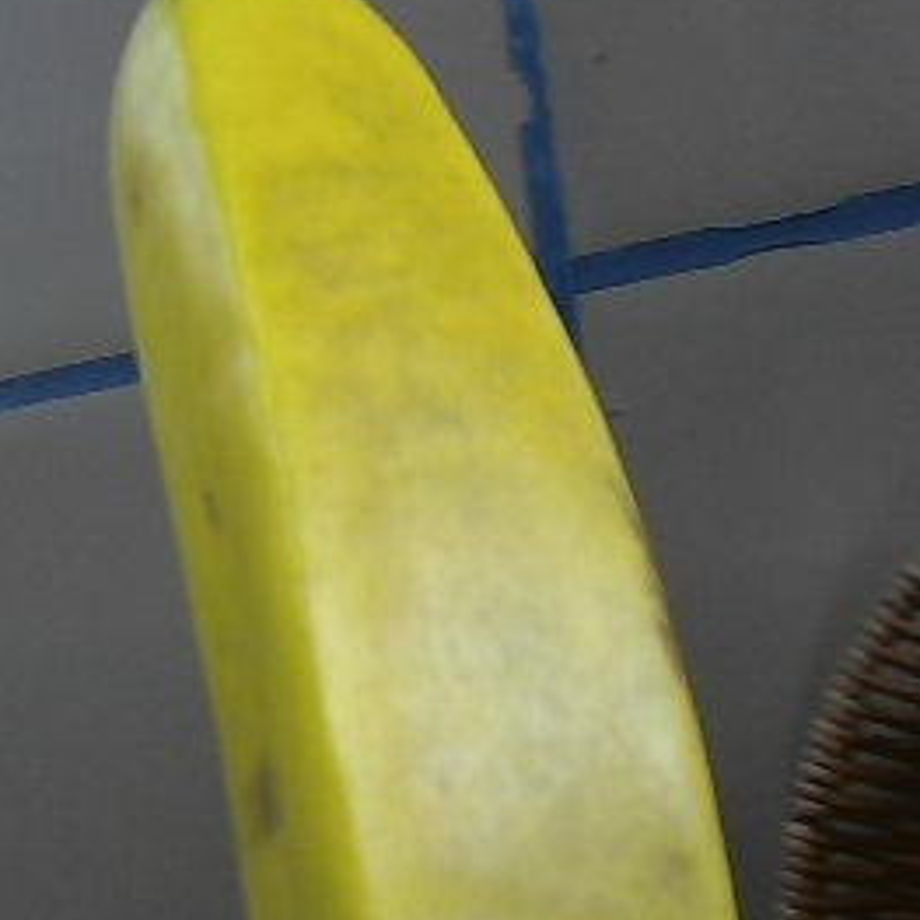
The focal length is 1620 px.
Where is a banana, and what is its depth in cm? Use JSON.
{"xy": [484, 876], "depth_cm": 12.5}
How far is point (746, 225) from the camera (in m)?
0.408
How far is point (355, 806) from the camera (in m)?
0.125
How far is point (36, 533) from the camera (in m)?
0.505
